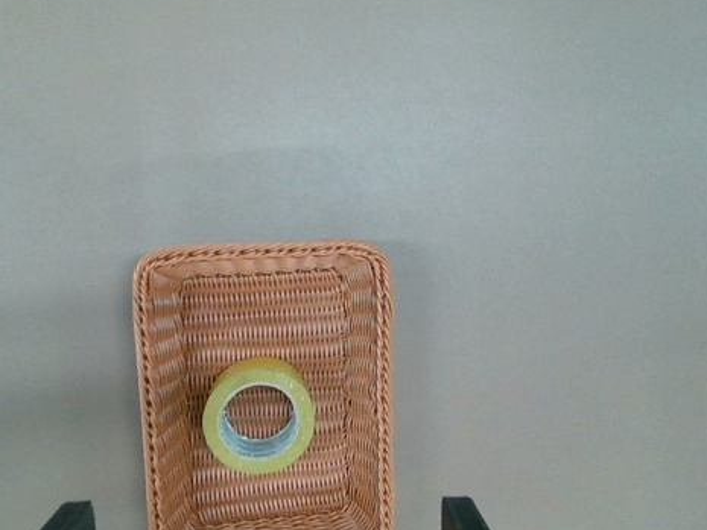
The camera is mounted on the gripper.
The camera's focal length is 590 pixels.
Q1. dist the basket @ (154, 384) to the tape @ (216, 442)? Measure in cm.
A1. about 8.5cm

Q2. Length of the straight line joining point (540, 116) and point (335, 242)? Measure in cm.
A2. about 25.7cm

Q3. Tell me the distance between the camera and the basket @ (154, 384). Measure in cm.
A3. about 54.6cm

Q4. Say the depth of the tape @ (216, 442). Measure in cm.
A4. about 56.6cm

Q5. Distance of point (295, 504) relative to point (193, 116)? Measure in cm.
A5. about 42.3cm

